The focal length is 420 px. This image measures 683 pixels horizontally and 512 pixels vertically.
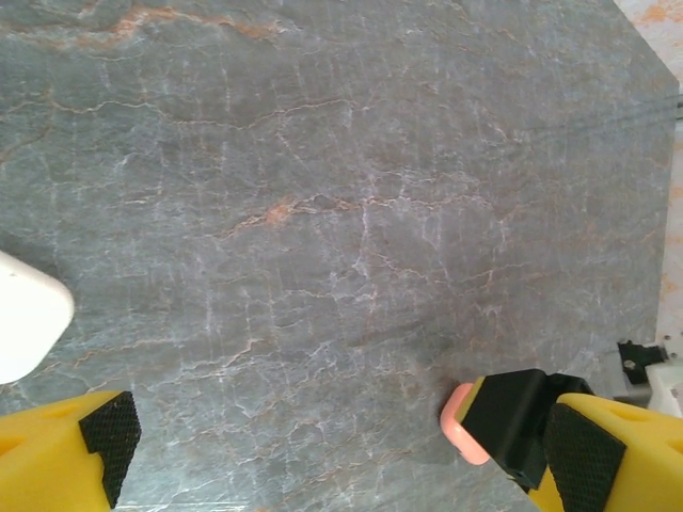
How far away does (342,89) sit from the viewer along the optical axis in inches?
10.25

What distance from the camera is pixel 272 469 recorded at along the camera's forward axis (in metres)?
0.236

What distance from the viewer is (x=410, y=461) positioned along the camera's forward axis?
29.6 centimetres

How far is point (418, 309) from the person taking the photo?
0.983 feet

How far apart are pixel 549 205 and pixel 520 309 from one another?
0.349 feet

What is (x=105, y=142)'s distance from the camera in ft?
0.617

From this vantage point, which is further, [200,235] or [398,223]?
[398,223]

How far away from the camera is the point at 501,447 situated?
0.746 feet

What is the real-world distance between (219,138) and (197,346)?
107 millimetres

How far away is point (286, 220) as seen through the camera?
0.240 meters

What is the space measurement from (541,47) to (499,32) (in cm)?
6.3

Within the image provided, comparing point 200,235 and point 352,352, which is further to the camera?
point 352,352

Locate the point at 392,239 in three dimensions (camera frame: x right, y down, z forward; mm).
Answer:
(38, -12, 285)

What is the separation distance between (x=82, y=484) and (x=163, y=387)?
135 millimetres

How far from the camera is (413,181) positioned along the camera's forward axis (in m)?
0.295

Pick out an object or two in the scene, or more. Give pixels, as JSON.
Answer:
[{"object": "pink case", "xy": [453, 424]}]

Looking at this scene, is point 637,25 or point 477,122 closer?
point 477,122

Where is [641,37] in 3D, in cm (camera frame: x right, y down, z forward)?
(37.4, -26.8, 50.9)
